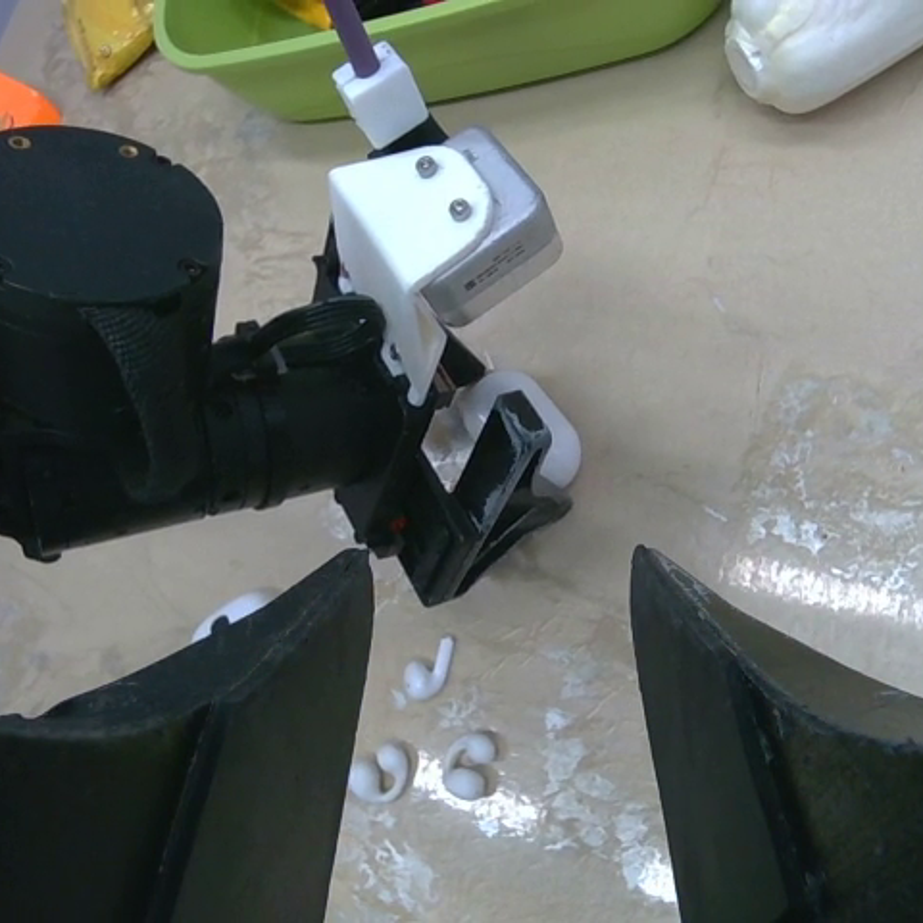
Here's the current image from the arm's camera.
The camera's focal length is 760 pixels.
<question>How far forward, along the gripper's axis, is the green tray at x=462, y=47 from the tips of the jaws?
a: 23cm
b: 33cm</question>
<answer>b</answer>
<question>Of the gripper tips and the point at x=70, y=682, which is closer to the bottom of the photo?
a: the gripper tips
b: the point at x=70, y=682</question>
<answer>b</answer>
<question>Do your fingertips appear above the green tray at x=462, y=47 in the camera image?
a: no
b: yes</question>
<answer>a</answer>
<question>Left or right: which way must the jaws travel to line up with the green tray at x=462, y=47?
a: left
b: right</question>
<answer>a</answer>
